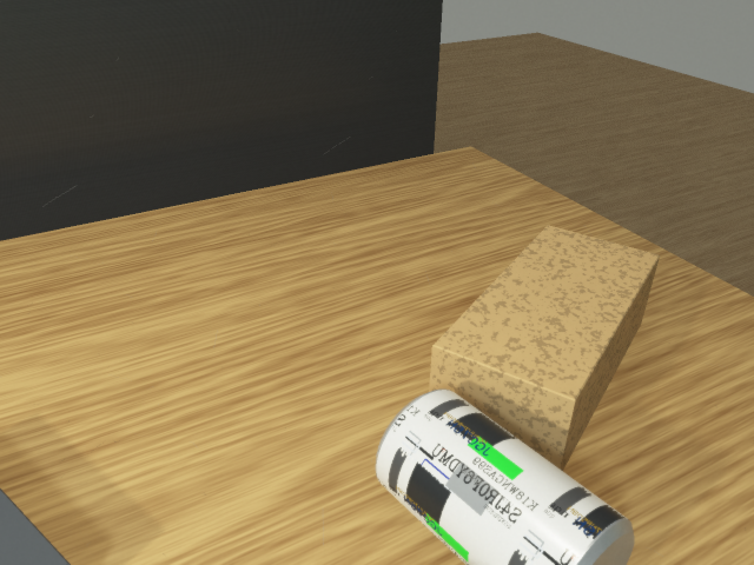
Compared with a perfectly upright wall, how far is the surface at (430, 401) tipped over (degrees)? 90
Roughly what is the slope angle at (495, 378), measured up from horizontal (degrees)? 90
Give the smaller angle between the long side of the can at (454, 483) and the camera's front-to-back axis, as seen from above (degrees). 40
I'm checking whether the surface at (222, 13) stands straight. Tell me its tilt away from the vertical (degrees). 0
